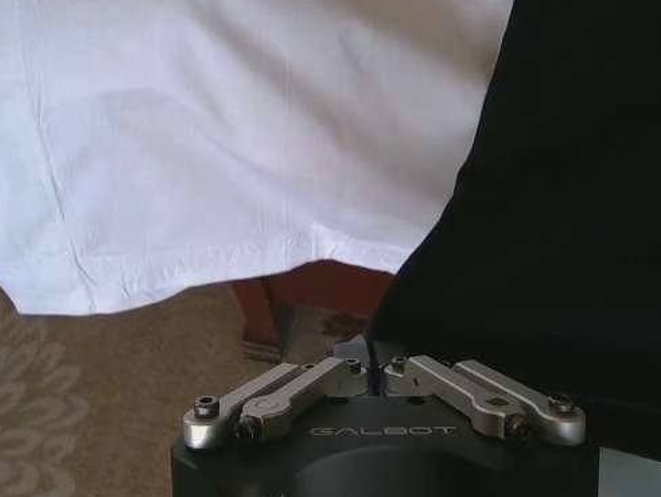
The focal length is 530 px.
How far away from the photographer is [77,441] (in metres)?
0.813

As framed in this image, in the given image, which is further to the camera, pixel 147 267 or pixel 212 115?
pixel 147 267

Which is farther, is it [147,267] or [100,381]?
[100,381]

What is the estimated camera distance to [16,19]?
0.851 ft

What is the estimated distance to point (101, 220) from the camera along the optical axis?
0.297m

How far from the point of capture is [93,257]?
1.004 ft

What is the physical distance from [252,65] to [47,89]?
0.353 feet

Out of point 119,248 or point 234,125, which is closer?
point 234,125

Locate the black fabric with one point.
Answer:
(632,154)

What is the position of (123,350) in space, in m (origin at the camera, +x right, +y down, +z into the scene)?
(-0.344, 0.169, 0.889)

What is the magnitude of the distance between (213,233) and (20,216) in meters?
0.106

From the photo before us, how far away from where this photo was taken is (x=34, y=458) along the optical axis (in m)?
0.805

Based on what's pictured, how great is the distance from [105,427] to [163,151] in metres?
0.681

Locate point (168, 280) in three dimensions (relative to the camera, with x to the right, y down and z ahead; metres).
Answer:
(-0.096, 0.019, 0.316)

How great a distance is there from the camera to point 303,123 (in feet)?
0.864

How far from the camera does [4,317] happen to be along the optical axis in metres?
0.927

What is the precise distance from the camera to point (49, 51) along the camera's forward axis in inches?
10.31

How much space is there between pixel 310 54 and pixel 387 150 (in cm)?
6.1
